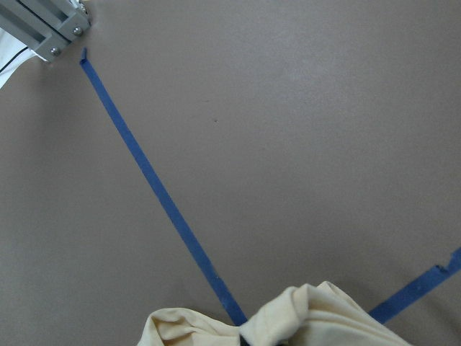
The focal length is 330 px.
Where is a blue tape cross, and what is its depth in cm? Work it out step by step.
Location: (437, 274)
Endpoints: (414, 280), (424, 294)
Size in the image = sqrt((424 - 414)^2 + (294 - 280)^2) = 17 px
True size: about 1.0 cm
Depth = focal length * true size / size in the image = 330 * 1.0 / 17 = 19.4 cm
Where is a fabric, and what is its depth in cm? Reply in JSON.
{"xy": [307, 315], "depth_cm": 17.7}
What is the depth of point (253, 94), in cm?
28.0
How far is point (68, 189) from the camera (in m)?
0.32
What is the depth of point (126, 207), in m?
0.29
